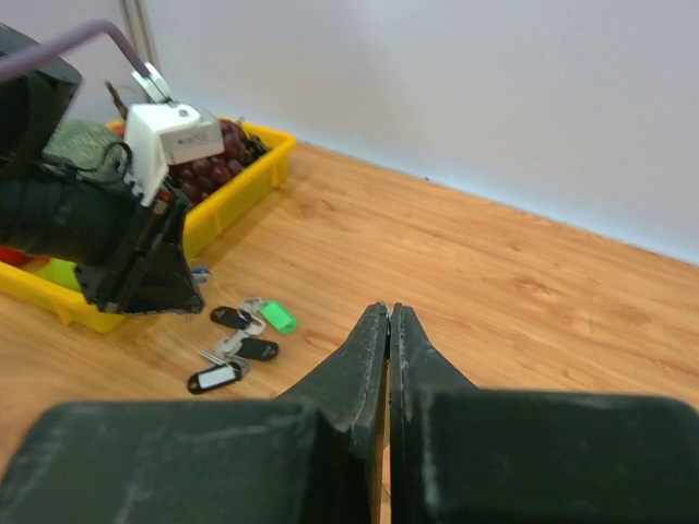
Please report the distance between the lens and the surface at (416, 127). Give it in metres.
0.698
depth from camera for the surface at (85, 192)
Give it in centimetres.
31.1
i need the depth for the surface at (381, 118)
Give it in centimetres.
72.1
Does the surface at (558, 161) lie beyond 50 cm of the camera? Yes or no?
Yes
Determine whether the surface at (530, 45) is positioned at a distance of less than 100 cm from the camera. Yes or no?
Yes
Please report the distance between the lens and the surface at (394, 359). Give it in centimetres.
9.6
